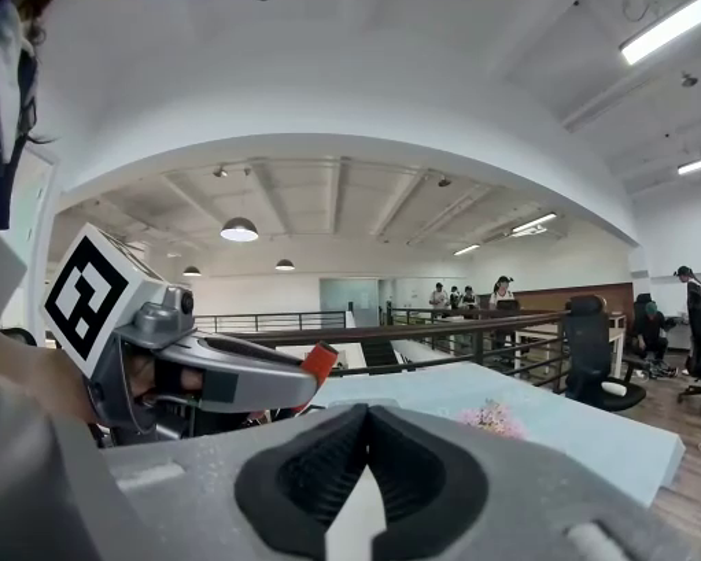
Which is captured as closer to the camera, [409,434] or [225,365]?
[409,434]

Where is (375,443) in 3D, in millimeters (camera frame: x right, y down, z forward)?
(11, 82, 85)

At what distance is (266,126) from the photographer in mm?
1105

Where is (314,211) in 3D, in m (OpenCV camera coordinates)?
(-0.866, -1.664, 4.957)

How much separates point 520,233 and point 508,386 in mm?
5176

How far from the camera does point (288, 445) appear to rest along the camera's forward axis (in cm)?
5.9

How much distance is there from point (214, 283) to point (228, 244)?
1216mm

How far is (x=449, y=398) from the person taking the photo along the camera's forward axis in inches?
25.98

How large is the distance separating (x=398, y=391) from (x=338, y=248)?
5278 millimetres

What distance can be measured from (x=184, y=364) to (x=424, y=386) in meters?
0.919

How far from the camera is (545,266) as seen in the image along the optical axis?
12.659 ft

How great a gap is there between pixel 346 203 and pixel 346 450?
488.9 centimetres

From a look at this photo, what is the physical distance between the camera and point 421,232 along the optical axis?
5.372 metres

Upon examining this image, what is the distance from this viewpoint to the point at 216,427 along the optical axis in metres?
0.119

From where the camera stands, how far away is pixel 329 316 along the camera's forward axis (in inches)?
232.90

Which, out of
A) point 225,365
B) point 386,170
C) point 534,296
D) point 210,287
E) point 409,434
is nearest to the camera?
point 409,434

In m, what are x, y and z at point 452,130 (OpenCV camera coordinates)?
(0.729, -1.140, 1.294)

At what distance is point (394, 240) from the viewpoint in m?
5.850

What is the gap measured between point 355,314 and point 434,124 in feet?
16.610

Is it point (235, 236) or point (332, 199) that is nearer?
point (235, 236)

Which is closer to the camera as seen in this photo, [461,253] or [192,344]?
[192,344]

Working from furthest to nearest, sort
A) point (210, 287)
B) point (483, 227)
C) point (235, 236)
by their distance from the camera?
point (210, 287) > point (483, 227) > point (235, 236)

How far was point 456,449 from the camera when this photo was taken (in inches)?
2.09
